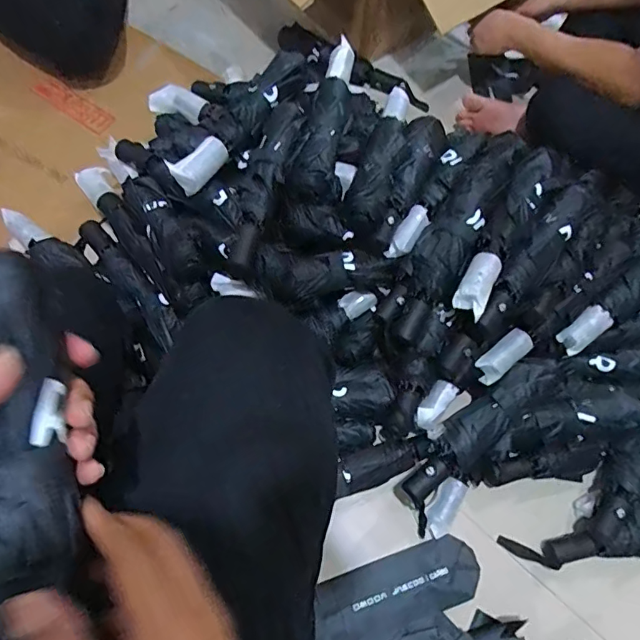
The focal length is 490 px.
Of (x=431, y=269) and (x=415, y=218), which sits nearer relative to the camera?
(x=431, y=269)

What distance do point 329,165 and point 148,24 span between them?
73.8cm

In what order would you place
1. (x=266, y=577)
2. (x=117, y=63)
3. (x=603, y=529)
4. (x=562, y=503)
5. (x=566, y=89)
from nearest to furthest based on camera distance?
(x=266, y=577) → (x=603, y=529) → (x=562, y=503) → (x=566, y=89) → (x=117, y=63)

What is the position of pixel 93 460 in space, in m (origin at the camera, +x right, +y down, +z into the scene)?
(-0.131, 0.081, 0.283)

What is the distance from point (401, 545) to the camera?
689 millimetres

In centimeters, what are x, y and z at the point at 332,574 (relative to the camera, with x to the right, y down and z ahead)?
(1.7, 34.7, 66.9)

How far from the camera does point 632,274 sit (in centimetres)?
71.2

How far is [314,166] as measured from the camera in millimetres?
629

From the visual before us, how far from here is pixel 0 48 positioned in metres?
0.958

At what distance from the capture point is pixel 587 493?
27.92 inches

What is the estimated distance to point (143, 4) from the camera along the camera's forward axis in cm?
107.9

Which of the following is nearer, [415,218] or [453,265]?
[453,265]

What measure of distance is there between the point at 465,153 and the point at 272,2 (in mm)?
695

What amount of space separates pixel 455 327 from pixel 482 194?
18.4 cm

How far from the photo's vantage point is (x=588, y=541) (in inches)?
25.92

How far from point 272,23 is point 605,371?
3.521 feet

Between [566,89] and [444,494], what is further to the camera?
[566,89]

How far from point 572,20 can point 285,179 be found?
82.8cm

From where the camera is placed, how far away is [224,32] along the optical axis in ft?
3.772

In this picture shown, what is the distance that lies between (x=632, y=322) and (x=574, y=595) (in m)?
0.388

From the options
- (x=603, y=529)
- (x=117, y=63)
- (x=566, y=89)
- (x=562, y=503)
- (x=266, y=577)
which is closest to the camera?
(x=266, y=577)

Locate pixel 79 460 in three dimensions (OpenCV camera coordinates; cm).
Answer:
(-13.7, 8.0, 27.9)

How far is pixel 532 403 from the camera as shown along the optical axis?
64.7 centimetres
